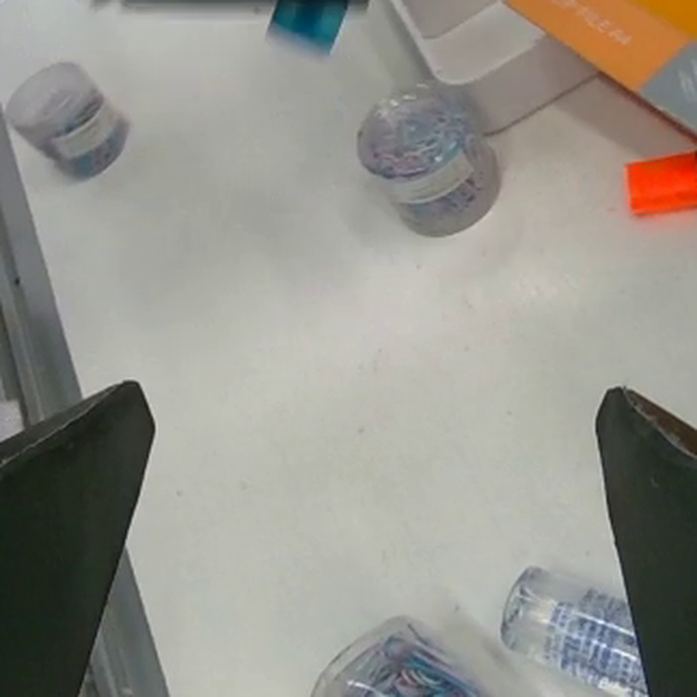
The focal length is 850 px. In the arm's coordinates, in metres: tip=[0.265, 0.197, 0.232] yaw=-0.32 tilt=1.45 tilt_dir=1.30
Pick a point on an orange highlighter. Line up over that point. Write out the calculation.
Orange highlighter: at (693, 180)
Spot straight below the gripper: (576, 623)
Offset right in the picture ~ 0.070 m
Offset up in the picture ~ 0.184 m
Picture right, in the arm's axes = (cos(yaw), sin(yaw)) = (cos(-0.32), sin(-0.32)) = (0.949, -0.315)
Picture up, in the arm's axes = (-sin(yaw), cos(yaw)) = (0.315, 0.949)
Move = offset right * picture right + offset up * picture up = 0.070 * (0.949, -0.315) + 0.184 * (0.315, 0.949) = (0.124, 0.153) m
Goal = tip + move = (0.265, 0.197) + (0.124, 0.153) = (0.389, 0.350) m
Distance to move = sqrt(0.124**2 + 0.153**2) = 0.197 m
Lined up before the move (within 0.02 m)? 0.197 >= 0.02, so no
